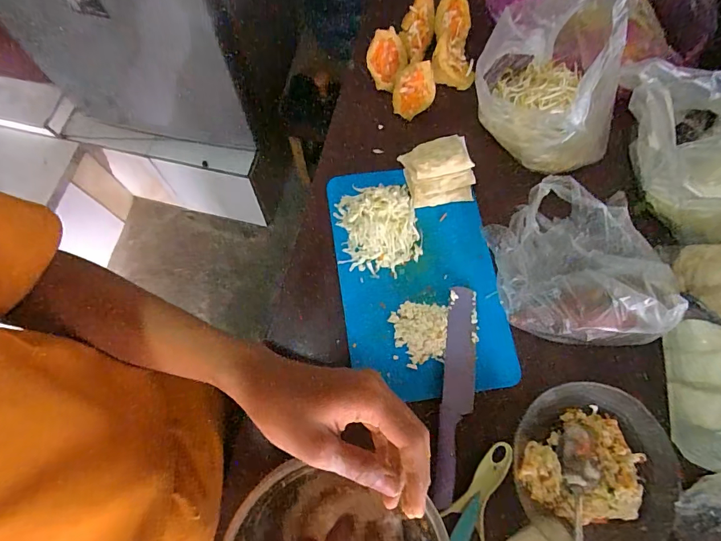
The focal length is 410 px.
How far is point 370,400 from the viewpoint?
10.81 inches

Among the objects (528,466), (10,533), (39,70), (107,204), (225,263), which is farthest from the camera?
(225,263)

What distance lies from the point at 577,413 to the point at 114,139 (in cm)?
131.4

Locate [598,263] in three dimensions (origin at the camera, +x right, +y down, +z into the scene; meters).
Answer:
(0.271, -0.007, 0.467)

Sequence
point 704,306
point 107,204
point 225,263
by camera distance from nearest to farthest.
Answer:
point 704,306 < point 107,204 < point 225,263

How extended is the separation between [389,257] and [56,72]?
44.45 inches

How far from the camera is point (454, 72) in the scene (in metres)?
0.554

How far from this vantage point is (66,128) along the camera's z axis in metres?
1.163

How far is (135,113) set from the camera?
1.150 m

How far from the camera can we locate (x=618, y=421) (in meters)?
0.428

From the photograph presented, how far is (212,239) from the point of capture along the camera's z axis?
1.519m

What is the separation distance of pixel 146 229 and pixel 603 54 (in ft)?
4.888

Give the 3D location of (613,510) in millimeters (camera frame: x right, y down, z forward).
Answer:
(248, 235, 402)

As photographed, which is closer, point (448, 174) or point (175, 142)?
point (448, 174)

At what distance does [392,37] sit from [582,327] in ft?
1.442

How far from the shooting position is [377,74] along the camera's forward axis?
22.73 inches

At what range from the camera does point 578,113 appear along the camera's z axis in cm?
43.7

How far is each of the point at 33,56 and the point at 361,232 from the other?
111.1 centimetres

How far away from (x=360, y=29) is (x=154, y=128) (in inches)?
26.19

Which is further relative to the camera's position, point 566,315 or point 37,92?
point 37,92

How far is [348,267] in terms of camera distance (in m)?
0.498

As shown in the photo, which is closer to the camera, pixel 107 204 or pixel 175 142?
pixel 175 142

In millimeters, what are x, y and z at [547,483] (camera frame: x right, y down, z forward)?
(186, 213, 409)
